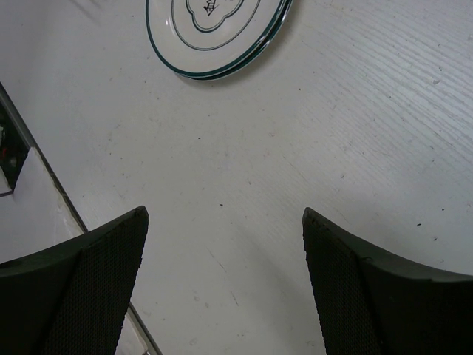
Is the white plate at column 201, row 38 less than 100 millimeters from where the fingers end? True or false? False.
